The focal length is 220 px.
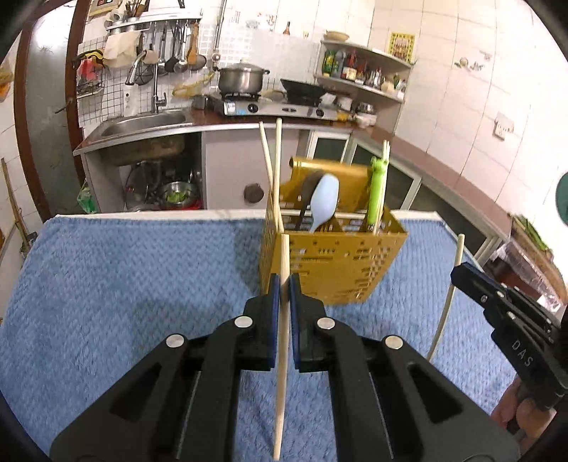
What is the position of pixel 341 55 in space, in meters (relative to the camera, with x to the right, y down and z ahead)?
(0.442, -1.306, 1.260)

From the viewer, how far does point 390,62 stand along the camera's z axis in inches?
47.63

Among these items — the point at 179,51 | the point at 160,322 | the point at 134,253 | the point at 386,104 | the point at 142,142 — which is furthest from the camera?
the point at 386,104

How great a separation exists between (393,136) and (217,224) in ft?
5.127

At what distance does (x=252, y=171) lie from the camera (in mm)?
1167

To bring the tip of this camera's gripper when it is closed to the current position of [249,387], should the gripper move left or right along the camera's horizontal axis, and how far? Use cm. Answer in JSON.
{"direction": "left", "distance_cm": 3.6}

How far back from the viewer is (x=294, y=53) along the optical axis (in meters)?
1.255

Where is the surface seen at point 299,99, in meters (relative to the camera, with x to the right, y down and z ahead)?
(0.095, -0.762, 1.158)

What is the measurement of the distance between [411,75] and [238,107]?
138.1 centimetres

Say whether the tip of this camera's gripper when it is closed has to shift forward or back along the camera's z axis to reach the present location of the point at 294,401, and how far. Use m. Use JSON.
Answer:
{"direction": "forward", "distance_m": 0.046}

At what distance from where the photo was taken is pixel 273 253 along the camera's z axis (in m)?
0.203

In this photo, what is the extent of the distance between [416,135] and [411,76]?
1.629ft

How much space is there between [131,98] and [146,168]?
0.471 meters

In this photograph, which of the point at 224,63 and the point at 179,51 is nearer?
the point at 179,51

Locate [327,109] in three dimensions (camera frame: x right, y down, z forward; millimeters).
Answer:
(260, -696, 1164)

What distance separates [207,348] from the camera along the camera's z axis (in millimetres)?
63

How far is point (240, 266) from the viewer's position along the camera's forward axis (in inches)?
12.19

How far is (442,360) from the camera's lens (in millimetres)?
214

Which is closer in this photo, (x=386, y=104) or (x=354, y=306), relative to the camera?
(x=354, y=306)

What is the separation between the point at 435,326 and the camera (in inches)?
10.36

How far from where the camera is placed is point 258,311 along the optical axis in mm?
87

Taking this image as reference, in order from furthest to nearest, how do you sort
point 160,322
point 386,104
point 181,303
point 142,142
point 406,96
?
point 386,104 → point 406,96 → point 142,142 → point 181,303 → point 160,322

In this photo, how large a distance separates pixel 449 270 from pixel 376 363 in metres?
0.447

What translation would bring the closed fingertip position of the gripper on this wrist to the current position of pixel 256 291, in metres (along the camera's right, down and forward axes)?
(-0.037, 0.052, 0.151)

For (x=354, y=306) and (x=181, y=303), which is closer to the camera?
(x=181, y=303)

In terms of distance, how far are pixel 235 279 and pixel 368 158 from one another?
3.865ft

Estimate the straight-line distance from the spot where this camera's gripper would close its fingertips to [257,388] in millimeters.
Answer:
147
